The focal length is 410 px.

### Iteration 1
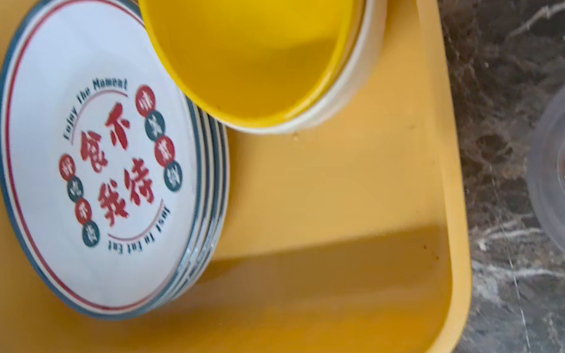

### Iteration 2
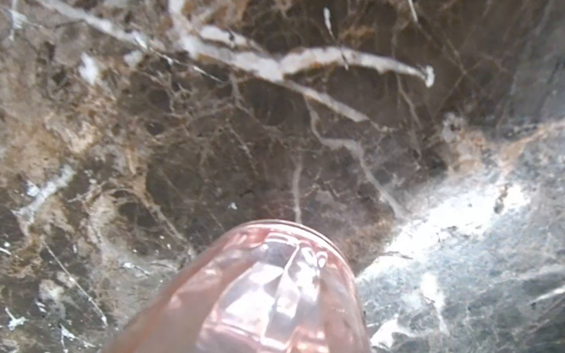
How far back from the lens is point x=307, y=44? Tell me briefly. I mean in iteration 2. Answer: Approximately 134 mm.
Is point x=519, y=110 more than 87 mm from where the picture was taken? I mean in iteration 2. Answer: Yes.
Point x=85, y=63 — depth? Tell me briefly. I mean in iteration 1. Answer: I'd say 330 mm.
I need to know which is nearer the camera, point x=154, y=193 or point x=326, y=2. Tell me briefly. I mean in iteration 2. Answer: Point x=326, y=2 is closest.
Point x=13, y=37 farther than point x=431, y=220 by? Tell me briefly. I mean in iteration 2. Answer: 36 mm, approximately.
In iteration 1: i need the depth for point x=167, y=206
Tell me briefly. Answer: It's roughly 295 mm from the lens.
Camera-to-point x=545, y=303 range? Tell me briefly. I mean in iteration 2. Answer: Somewhere near 131 mm.
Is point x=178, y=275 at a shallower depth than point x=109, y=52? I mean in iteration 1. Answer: Yes.
